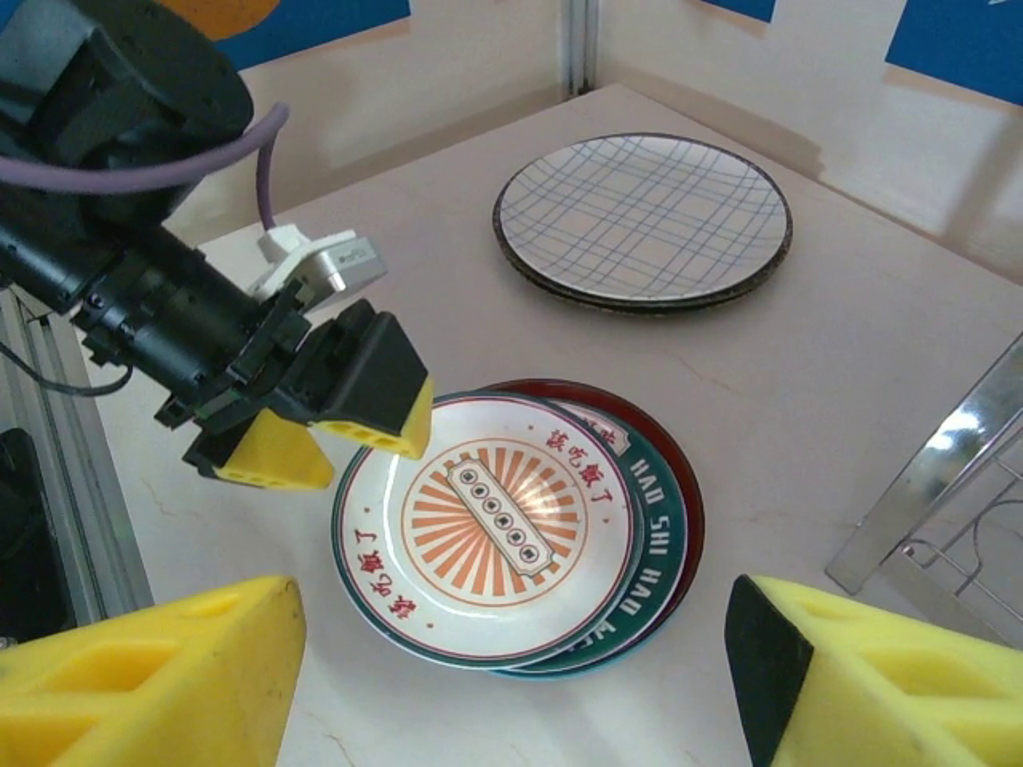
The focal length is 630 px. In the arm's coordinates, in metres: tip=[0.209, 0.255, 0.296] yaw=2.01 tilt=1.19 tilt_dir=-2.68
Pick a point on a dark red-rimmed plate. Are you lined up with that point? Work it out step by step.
Dark red-rimmed plate: at (670, 445)
Spot straight below the gripper: below the image
Offset right in the image: about 0.090 m
Offset up in the image: about 0.208 m
Image right, in the arm's axes = (cos(yaw), sin(yaw)) = (cos(2.01), sin(2.01)) = (-0.425, 0.905)
Image up, in the arm's axes = (-sin(yaw), cos(yaw)) = (-0.905, -0.425)
Move = offset right * image right + offset up * image up = 0.090 * (-0.425, 0.905) + 0.208 * (-0.905, -0.425) = (-0.226, -0.007) m
New position = tip + move = (0.209, 0.255) + (-0.226, -0.007) = (-0.017, 0.248) m
Length of the move = sqrt((-0.226)^2 + (-0.007)^2) = 0.226 m
Lined up (within 0.02 m)? 0.226 >= 0.02, so no
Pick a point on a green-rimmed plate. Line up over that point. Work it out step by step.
Green-rimmed plate: at (659, 534)
Spot straight below the gripper: below the image
Offset right in the image: about 0.073 m
Offset up in the image: about 0.142 m
Image right, in the arm's axes = (cos(yaw), sin(yaw)) = (cos(2.01), sin(2.01)) = (-0.425, 0.905)
Image up, in the arm's axes = (-sin(yaw), cos(yaw)) = (-0.905, -0.425)
Move = offset right * image right + offset up * image up = 0.073 * (-0.425, 0.905) + 0.142 * (-0.905, -0.425) = (-0.160, 0.006) m
New position = tip + move = (0.209, 0.255) + (-0.160, 0.006) = (0.049, 0.261) m
Length of the move = sqrt((-0.160)^2 + 0.006^2) = 0.160 m
Lined up to begin with (within 0.02 m)? 0.160 >= 0.02, so no
